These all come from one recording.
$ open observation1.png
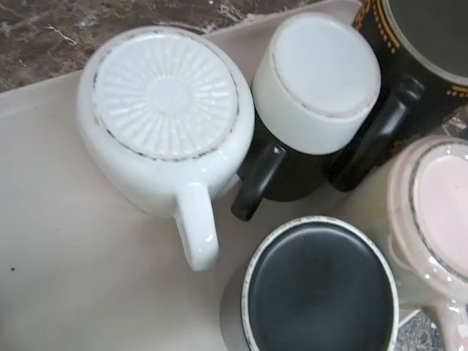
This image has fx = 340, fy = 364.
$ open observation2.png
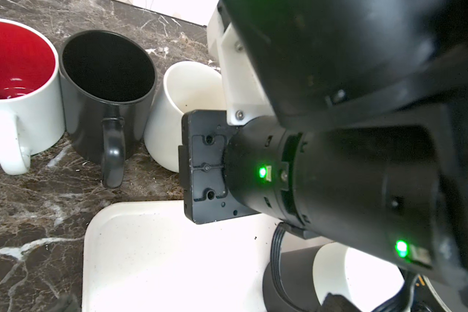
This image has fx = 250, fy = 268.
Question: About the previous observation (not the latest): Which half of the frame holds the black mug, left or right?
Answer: right

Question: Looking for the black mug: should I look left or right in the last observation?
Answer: left

